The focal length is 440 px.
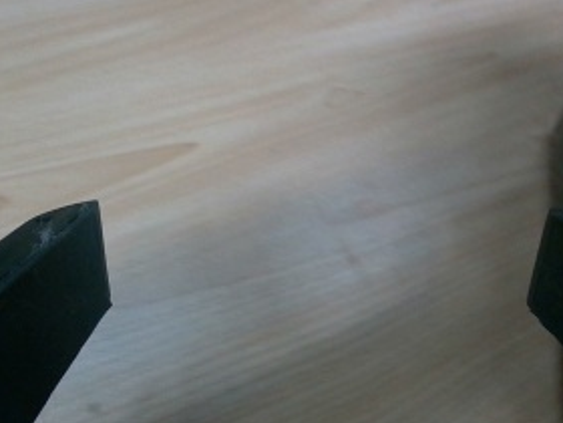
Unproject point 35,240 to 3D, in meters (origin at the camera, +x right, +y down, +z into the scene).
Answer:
(-0.042, 0.005, 0.074)

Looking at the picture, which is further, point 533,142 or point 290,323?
point 533,142

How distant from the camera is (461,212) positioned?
0.179 metres

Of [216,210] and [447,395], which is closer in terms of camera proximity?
[447,395]

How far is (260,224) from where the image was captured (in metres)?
0.164

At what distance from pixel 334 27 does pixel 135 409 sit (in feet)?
0.667

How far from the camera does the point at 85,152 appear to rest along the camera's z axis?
171 millimetres

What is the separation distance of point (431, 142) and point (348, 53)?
0.065 m

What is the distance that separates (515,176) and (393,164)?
5.6 cm

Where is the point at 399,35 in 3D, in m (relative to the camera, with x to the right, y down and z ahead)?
(0.064, -0.096, 0.237)

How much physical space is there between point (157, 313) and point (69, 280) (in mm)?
67

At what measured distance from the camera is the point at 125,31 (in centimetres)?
21.1

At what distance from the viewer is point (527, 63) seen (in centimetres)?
23.9

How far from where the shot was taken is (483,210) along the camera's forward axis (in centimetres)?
18.1

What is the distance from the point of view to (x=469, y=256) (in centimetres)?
16.8

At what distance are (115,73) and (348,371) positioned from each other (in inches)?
6.25

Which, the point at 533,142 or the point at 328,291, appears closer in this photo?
the point at 328,291

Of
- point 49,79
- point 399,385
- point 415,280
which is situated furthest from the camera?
point 49,79

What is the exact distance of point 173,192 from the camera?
6.54 inches

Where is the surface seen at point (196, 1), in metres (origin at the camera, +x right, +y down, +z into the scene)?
(-0.046, -0.113, 0.231)

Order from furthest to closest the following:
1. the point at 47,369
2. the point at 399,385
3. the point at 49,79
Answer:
the point at 49,79
the point at 399,385
the point at 47,369

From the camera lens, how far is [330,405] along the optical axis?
134mm
